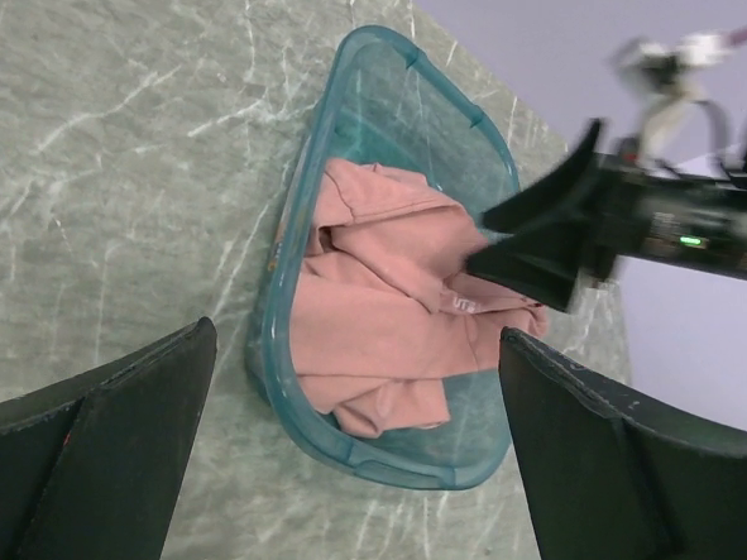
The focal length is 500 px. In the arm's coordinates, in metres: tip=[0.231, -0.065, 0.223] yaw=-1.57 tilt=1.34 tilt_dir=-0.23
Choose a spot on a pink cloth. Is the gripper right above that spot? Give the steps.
Pink cloth: at (389, 320)
Where the gripper would land: (119, 394)
Offset right in the image ≈ 0.167 m
Offset up in the image ≈ 0.069 m
Image right, in the arm's axes = (cos(yaw), sin(yaw)) = (cos(-1.57), sin(-1.57)) = (0.001, -1.000)
Image up, in the arm's axes = (-sin(yaw), cos(yaw)) = (1.000, 0.001)
Move = offset right * image right + offset up * image up = 0.167 * (0.001, -1.000) + 0.069 * (1.000, 0.001) = (0.069, -0.167) m
Goal = tip + move = (0.231, -0.065) + (0.069, -0.167) = (0.300, -0.232) m
Length of the move = sqrt(0.069^2 + (-0.167)^2) = 0.181 m
Lined up (within 0.02 m)? 0.181 >= 0.02, so no
